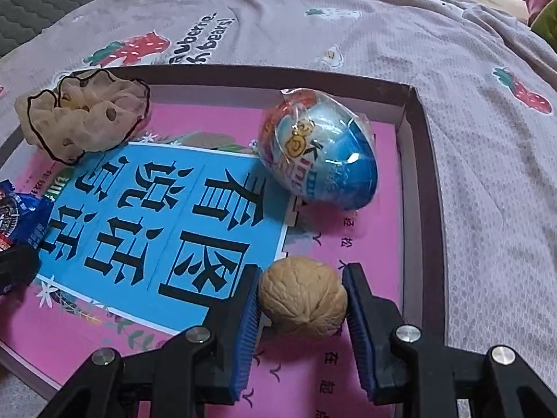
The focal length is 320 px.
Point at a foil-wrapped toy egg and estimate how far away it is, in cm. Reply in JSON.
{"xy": [318, 155], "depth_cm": 13.7}
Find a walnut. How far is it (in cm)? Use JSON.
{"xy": [302, 296], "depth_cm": 9.8}
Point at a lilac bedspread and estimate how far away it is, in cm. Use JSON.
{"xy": [490, 140], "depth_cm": 21.5}
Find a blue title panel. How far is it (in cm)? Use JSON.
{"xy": [161, 213], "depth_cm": 16.6}
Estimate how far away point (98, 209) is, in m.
0.166
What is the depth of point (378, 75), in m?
0.269
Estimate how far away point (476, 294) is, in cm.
13.8
